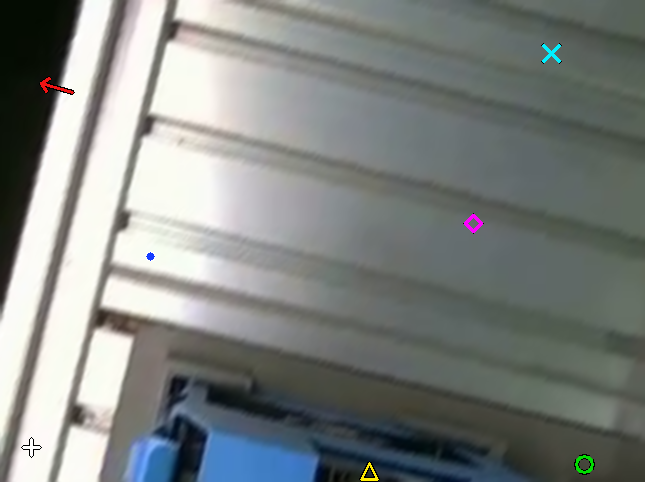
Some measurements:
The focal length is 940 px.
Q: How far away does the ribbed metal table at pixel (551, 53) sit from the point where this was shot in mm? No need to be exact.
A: Approximately 389 millimeters
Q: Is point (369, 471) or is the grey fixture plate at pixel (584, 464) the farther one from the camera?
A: The grey fixture plate at pixel (584, 464)
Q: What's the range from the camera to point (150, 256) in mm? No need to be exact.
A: Approximately 366 millimeters
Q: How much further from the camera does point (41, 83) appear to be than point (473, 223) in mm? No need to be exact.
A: Approximately 776 millimeters
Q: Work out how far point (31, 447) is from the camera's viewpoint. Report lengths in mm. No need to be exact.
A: Approximately 356 millimeters
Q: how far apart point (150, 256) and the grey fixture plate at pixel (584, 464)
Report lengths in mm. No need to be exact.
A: Approximately 190 millimeters
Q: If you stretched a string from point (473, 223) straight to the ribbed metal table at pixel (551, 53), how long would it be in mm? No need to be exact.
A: Approximately 76 millimeters
